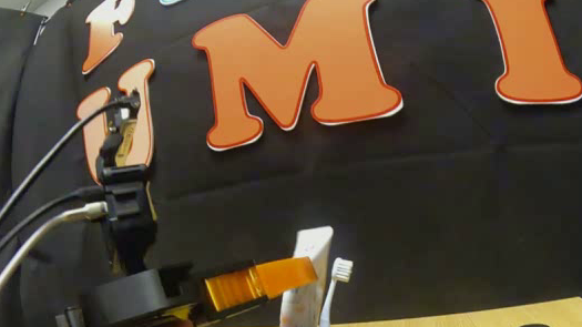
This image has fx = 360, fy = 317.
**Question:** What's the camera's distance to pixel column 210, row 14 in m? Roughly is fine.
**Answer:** 0.69 m

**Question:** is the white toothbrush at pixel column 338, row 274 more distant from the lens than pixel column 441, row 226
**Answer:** no

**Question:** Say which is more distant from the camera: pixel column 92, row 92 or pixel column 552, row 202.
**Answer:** pixel column 92, row 92

